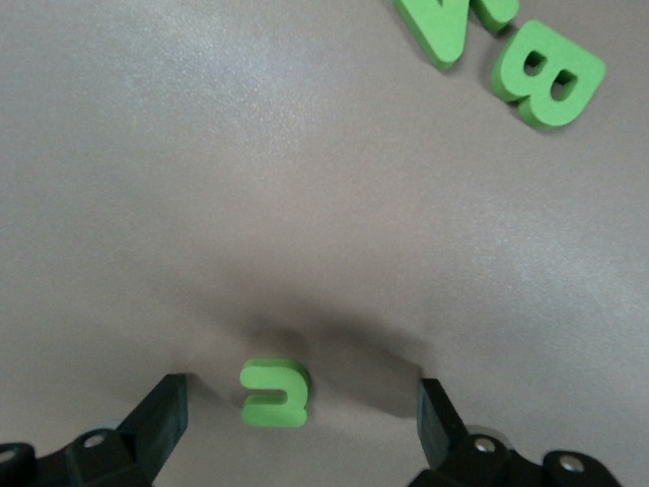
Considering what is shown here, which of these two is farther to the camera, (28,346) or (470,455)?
(28,346)

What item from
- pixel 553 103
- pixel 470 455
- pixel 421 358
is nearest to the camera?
pixel 470 455

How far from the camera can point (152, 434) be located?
12.2 cm

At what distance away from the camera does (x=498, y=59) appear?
0.416 feet

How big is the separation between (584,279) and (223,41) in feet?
0.50

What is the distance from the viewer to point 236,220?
13.9cm

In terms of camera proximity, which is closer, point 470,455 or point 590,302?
point 470,455

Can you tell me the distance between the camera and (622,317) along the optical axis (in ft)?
0.47

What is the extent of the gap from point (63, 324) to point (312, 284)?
0.09 meters

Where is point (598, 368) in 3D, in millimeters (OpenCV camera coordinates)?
(102, 45, 146)

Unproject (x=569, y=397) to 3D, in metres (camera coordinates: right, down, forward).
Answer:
(0.092, 0.057, 0.148)

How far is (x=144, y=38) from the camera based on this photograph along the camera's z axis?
0.13 m

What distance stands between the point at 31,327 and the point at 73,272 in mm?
27

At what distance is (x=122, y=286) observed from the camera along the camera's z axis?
0.467 feet

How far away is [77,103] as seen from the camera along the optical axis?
13.3 centimetres

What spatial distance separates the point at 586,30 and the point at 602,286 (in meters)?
0.09

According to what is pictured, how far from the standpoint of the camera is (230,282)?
5.58 inches

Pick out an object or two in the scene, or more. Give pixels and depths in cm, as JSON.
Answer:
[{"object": "small green letter", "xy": [295, 391], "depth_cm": 13.8}]
